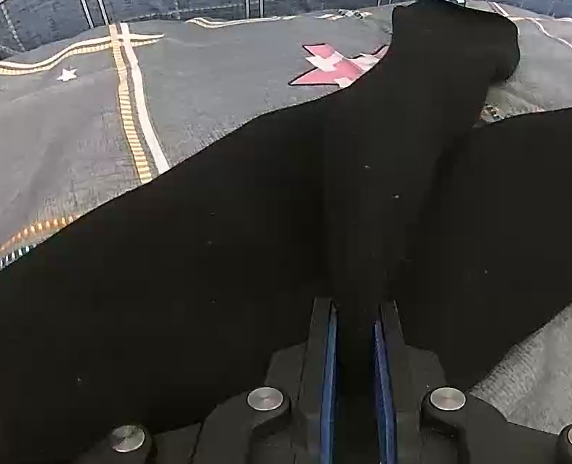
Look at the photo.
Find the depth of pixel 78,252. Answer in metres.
0.172 m.
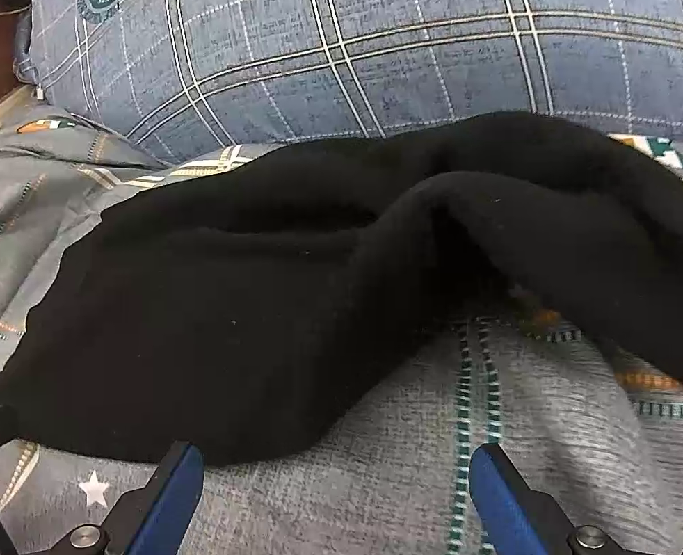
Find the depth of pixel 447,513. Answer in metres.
0.119 m.
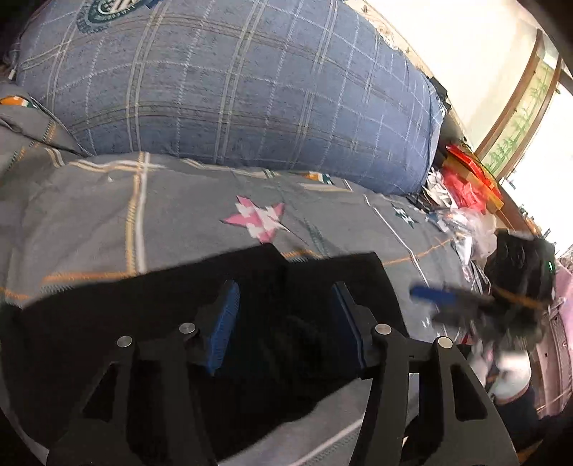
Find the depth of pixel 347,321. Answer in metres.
0.087 m.
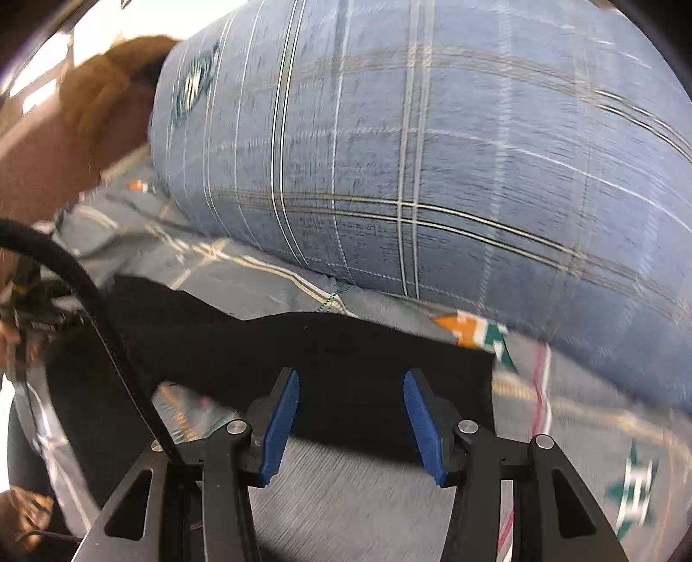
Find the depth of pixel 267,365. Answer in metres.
0.205 m.
